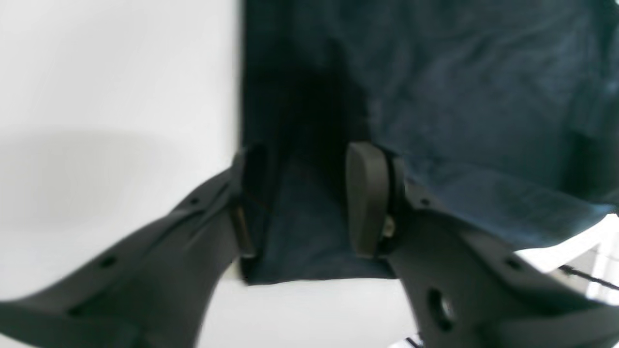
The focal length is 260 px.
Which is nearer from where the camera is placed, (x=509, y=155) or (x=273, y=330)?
(x=273, y=330)

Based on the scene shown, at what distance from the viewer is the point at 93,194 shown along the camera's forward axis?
132 millimetres

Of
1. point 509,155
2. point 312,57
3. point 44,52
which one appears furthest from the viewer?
point 509,155

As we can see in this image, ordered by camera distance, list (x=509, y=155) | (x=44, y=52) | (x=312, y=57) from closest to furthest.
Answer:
(x=44, y=52) < (x=312, y=57) < (x=509, y=155)

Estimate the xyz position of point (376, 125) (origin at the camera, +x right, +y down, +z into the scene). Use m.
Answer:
(0.048, -0.039, 0.204)

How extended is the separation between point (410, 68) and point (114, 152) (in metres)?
0.200

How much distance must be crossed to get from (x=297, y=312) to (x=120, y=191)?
0.139m

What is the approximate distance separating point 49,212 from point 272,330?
0.149m

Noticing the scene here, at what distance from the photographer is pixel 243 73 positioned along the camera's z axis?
0.485ft

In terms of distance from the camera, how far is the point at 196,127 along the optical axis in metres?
0.144

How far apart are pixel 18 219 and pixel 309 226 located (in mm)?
152

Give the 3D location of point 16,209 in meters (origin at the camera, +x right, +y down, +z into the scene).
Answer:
(-0.141, 0.016, 0.122)

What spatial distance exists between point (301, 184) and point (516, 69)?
238 mm

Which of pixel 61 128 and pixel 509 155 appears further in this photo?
pixel 509 155

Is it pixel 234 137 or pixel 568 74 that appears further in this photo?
pixel 568 74

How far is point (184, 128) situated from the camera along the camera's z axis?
0.142 metres

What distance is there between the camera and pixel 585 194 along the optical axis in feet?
1.032

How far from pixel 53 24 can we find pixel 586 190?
1.635 feet

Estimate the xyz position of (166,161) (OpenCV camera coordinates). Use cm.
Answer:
(-8.0, -0.8, 14.2)

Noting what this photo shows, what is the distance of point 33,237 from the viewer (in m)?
0.126

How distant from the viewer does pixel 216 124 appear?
0.148 meters

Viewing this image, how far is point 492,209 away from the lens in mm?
259

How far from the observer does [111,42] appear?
0.405ft
